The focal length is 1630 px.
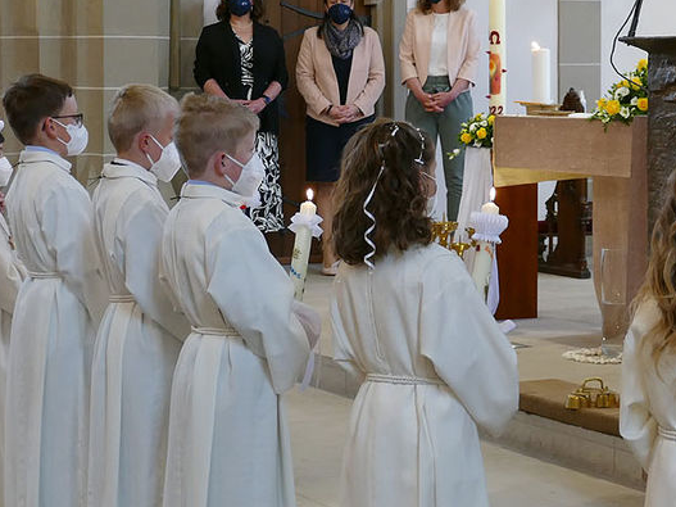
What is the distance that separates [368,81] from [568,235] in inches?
61.0

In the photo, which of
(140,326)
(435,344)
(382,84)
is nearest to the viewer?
(435,344)

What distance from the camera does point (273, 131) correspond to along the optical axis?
10.00m

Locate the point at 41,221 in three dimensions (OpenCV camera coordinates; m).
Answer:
(-0.85, -0.09, 4.72)

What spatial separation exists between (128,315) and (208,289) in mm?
627

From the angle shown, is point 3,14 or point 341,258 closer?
point 341,258

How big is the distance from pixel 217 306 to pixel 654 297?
1.16 m

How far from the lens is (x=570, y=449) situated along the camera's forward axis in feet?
18.2

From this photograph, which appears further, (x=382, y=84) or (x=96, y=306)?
(x=382, y=84)

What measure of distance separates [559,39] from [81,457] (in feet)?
23.4

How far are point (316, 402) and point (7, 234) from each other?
1.73 metres

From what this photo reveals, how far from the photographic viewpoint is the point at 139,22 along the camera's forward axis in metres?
9.88

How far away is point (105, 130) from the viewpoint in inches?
397

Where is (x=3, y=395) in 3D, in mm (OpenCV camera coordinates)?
(-1124, 477, 5580)

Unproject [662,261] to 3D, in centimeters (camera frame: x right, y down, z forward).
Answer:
(58, 1, 289)

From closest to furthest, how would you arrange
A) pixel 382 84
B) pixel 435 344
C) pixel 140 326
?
pixel 435 344 → pixel 140 326 → pixel 382 84

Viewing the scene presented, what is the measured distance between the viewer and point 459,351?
334cm

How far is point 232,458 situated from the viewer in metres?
3.82

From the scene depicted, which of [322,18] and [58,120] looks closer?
[58,120]

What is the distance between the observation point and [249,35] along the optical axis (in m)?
9.76

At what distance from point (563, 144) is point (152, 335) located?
2.96 meters

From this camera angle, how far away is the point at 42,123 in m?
4.79

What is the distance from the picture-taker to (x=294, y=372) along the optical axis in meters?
3.80
